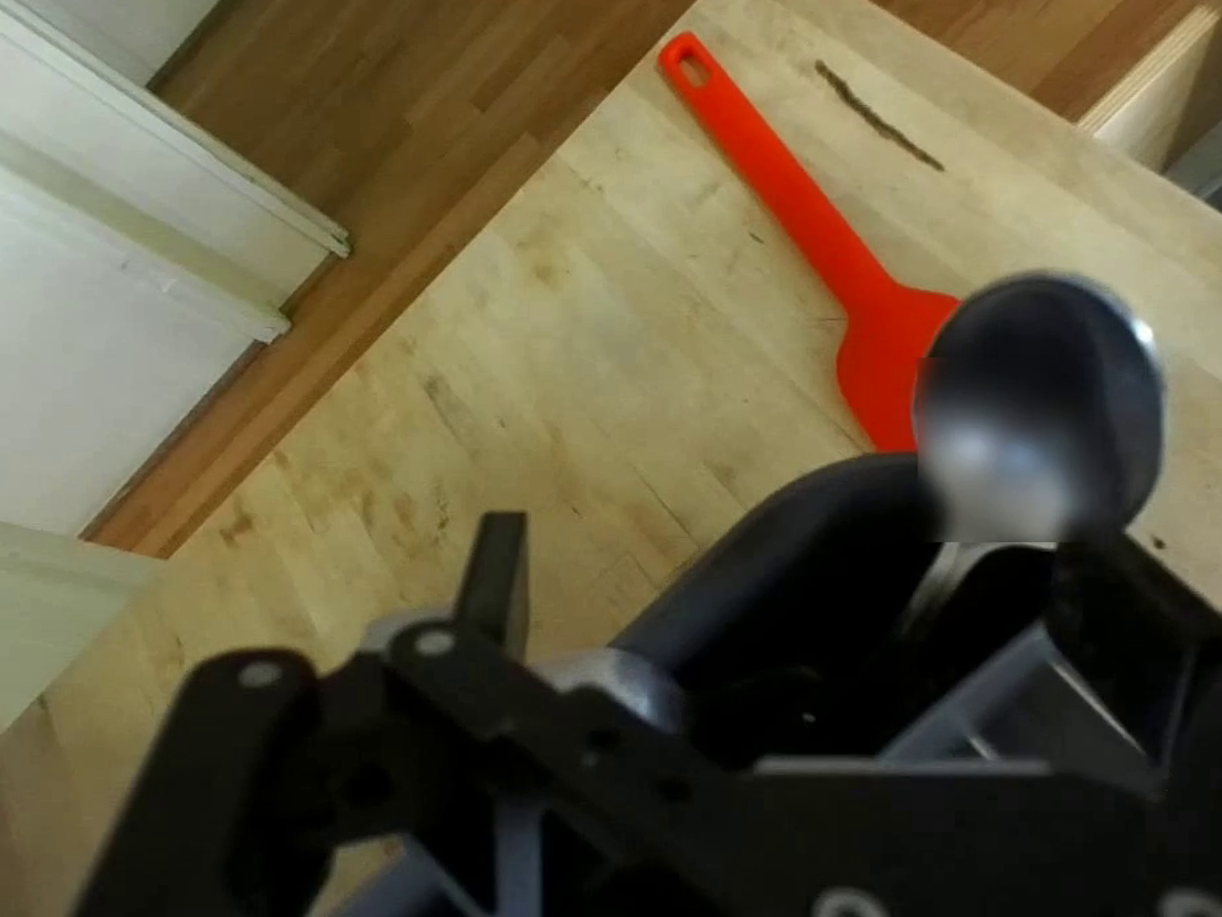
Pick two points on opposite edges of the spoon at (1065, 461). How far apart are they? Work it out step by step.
Physical span: about 4.1 cm
Endpoints: (919, 449), (1159, 469)
Span in pixels = sqrt((1159 - 919)^2 + (469 - 449)^2) = 241 px
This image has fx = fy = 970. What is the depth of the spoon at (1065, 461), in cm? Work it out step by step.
Depth = focal length * physical span / span in pixels = 970 * 4.1 / 241 = 16.5 cm
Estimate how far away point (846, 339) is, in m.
0.369
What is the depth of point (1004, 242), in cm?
35.6
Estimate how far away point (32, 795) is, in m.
0.517
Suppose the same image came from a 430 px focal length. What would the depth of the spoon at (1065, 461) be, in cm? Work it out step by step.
Depth = focal length * physical span / span in pixels = 430 * 4.1 / 241 = 7.3 cm
